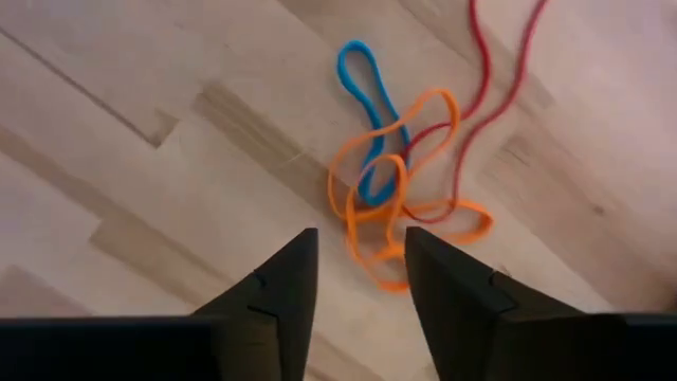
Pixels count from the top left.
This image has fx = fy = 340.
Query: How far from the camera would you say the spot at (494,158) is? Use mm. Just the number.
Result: 176
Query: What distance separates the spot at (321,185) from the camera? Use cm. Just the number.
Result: 17.1
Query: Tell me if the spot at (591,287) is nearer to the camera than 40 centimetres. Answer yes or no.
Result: yes
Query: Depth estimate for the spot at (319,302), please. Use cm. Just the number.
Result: 18.2
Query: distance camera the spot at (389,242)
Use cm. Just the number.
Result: 17.8
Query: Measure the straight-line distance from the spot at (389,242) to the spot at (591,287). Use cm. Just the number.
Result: 12.4
